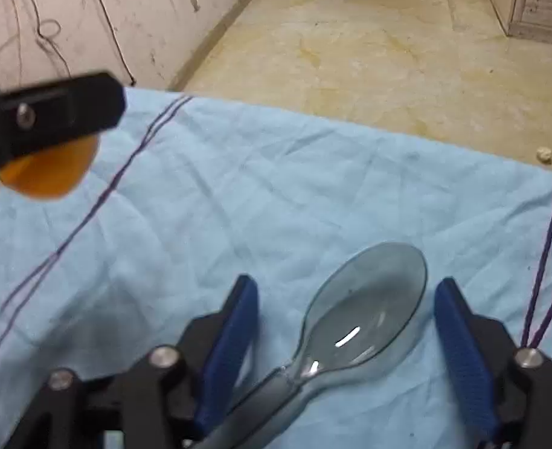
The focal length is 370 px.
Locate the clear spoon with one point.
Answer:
(369, 306)

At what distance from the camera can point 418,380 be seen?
106 millimetres

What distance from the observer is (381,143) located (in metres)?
0.16

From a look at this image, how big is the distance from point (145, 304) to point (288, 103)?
1318mm

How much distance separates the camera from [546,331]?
100 mm

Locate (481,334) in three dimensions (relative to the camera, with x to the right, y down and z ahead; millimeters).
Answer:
(52, 30, 83)

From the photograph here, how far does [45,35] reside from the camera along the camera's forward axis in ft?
2.68

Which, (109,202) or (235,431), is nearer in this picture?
(235,431)

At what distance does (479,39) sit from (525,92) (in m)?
0.43

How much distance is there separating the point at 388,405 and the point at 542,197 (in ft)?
0.35

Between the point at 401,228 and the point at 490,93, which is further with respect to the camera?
the point at 490,93

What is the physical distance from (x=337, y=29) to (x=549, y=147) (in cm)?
113.2

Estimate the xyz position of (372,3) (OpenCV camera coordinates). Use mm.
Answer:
(484, -1196, 1711)

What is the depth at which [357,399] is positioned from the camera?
10.8 centimetres

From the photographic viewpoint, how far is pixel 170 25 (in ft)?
4.54

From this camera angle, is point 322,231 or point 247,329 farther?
point 322,231

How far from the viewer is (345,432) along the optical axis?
10.3 cm

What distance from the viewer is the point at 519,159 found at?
1.00 metres
